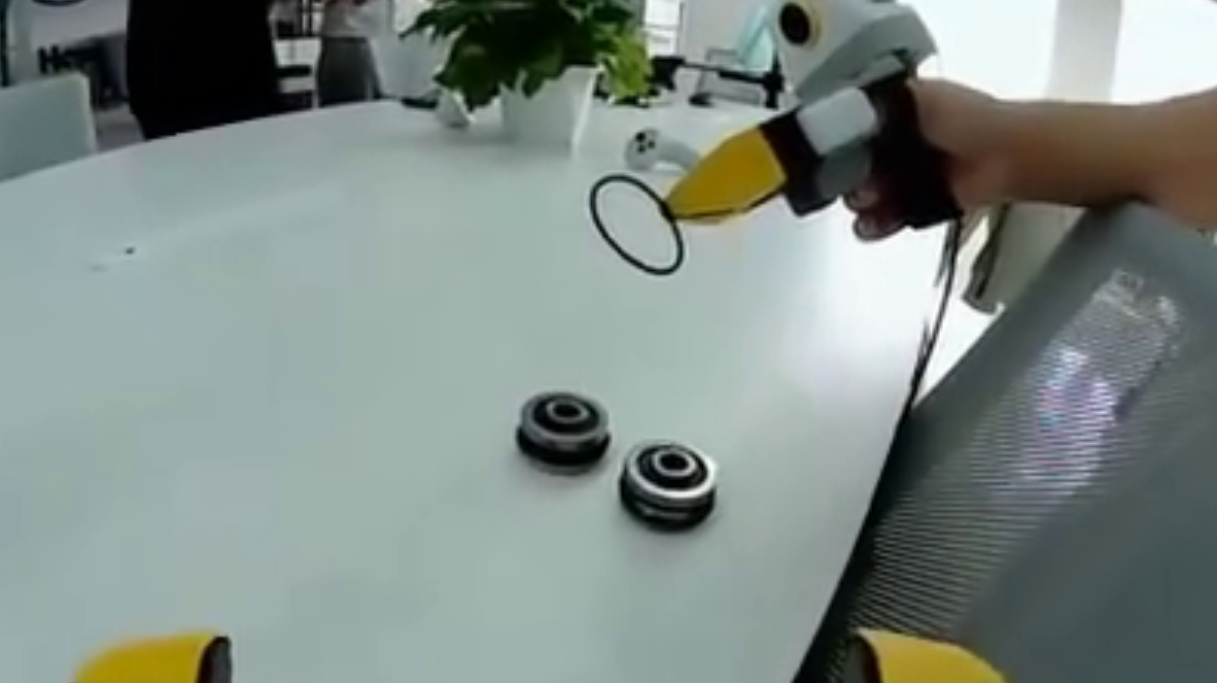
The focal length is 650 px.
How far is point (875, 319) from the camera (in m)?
0.485
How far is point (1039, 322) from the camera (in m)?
0.288
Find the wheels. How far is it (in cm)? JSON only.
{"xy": [563, 434], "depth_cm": 29.2}
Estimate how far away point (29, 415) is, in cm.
27.8
